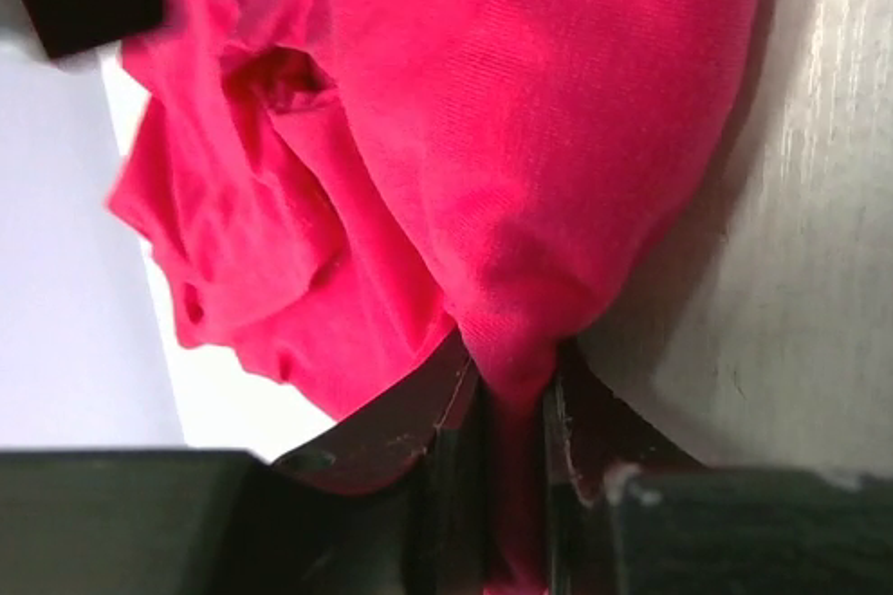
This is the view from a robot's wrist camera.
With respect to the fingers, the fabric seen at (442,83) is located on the left.
